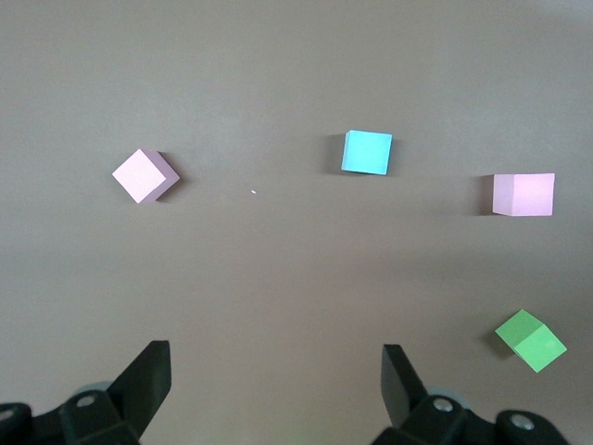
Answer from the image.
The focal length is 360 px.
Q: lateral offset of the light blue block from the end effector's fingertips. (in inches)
From here, 4.3 inches right.

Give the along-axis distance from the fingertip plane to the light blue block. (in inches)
14.9 inches ahead.

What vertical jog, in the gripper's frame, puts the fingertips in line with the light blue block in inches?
Go 5.7 inches up.

